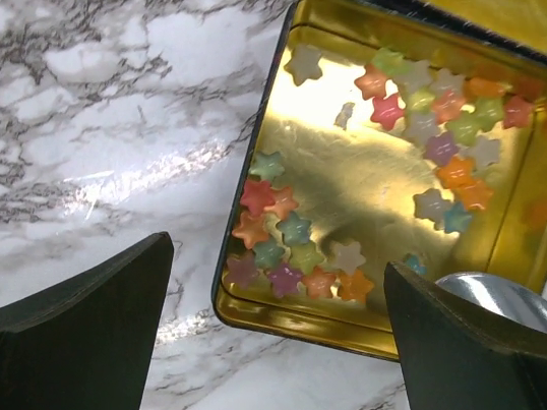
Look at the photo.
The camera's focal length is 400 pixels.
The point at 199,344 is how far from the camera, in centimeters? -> 25.3
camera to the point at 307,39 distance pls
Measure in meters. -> 0.236
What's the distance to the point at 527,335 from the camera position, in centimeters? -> 7.6
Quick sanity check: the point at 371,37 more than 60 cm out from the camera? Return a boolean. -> False
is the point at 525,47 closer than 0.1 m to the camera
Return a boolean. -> False
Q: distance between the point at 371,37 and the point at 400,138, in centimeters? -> 6.1
